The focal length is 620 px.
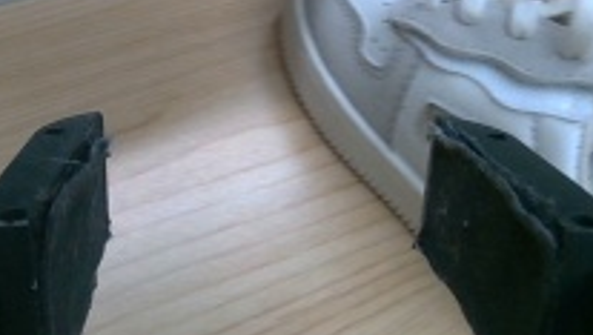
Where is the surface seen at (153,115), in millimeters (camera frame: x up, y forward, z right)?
(16, 191, -45)

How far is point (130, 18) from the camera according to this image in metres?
0.207

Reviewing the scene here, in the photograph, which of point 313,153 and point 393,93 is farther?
point 313,153

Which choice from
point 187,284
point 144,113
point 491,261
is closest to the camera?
point 491,261

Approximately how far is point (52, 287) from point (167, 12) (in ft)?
0.525

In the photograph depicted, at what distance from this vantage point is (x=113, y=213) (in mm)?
172

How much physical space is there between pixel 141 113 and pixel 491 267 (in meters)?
0.132

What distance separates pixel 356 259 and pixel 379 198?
0.023m

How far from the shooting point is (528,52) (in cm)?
16.0

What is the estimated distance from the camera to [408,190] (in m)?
0.187

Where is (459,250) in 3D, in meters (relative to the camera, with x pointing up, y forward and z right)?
(-0.011, 0.092, 0.022)

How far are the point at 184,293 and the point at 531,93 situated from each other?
10.1cm

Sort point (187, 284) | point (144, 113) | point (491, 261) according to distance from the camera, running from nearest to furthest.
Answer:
point (491, 261) < point (187, 284) < point (144, 113)

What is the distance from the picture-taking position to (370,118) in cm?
18.6

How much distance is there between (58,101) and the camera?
0.184 m

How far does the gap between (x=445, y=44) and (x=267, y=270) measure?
0.255 feet

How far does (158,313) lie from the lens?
0.163 m

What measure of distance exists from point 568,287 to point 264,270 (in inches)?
4.39

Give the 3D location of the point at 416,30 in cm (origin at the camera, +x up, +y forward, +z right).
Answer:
(3.7, 17.1, 3.2)

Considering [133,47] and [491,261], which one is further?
[133,47]

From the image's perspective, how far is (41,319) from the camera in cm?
6.8

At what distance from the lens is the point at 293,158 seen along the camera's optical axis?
198mm
